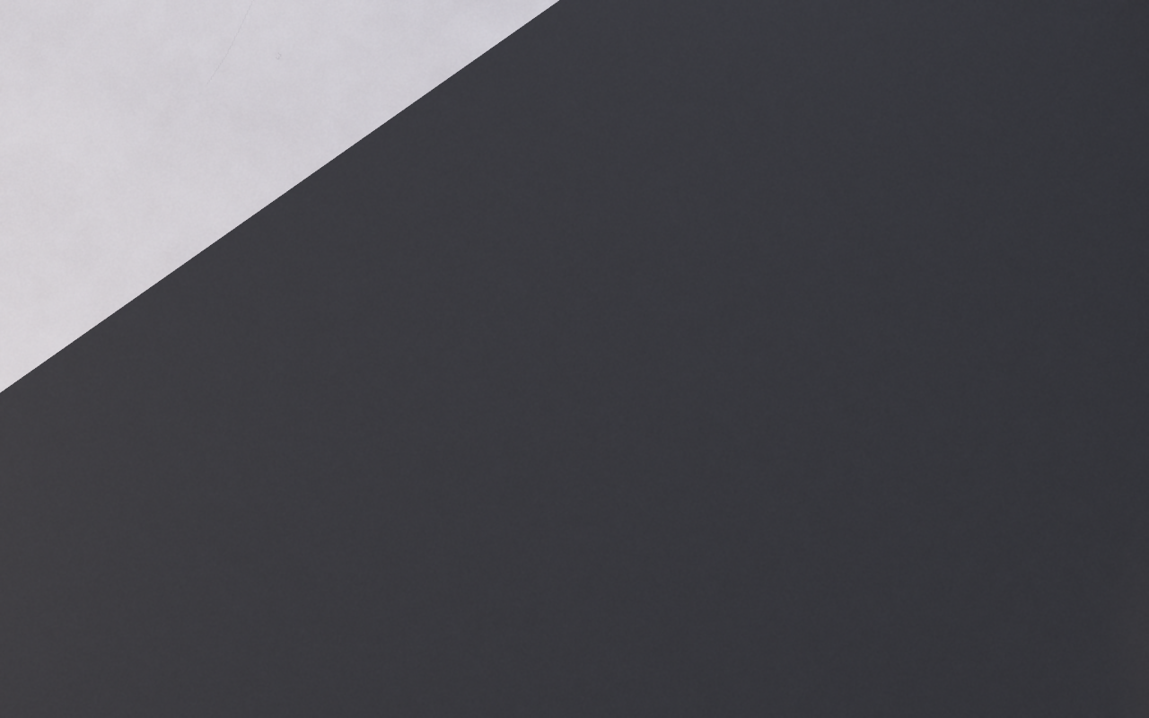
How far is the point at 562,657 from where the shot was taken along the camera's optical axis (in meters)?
0.26

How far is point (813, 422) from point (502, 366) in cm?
4.1

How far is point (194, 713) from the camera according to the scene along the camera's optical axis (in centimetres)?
26.0

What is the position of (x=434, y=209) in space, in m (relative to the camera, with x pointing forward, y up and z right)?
(0.274, 0.020, -0.019)

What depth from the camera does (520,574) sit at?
26.4 centimetres

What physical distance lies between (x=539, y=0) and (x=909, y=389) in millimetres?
325

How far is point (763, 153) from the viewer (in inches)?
10.85

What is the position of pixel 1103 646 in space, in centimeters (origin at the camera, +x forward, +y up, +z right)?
(26.2, -3.7, 6.7)

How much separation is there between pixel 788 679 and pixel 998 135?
0.08m

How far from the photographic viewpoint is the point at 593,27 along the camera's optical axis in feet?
0.92

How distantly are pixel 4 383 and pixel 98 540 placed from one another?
0.983ft

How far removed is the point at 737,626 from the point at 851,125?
6.9 centimetres

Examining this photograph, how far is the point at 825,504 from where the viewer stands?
0.27 meters

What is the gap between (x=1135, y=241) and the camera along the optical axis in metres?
0.27

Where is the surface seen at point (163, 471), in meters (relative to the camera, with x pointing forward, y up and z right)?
(0.266, -0.015, -0.053)

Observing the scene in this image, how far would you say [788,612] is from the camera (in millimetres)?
263

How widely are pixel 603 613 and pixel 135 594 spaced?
0.196 feet

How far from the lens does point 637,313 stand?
0.27 meters
